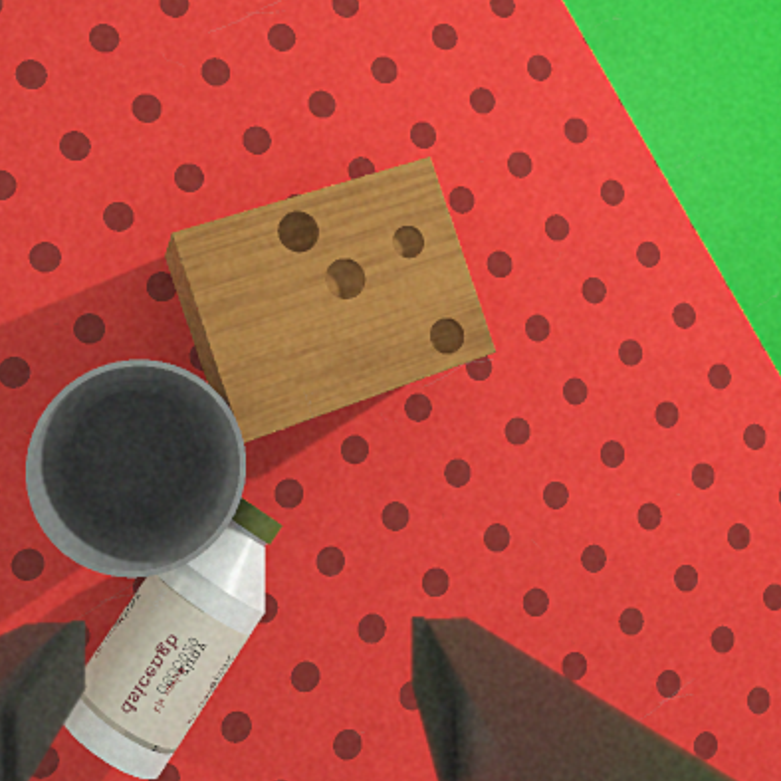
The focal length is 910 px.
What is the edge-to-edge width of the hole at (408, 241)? 1.9 cm
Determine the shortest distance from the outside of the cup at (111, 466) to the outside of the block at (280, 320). 0.7 cm
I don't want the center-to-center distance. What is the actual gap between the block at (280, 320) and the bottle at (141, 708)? 3.3 cm
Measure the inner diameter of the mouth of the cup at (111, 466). 9.3 cm
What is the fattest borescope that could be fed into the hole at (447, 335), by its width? 2.1 cm
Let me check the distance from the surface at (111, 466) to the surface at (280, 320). 14.2 cm
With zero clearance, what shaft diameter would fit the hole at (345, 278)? 2.3 cm
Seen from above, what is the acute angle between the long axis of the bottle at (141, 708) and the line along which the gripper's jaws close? 55°
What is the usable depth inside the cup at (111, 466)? 13.4 cm
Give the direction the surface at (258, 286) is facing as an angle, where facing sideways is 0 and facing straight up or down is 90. 90°
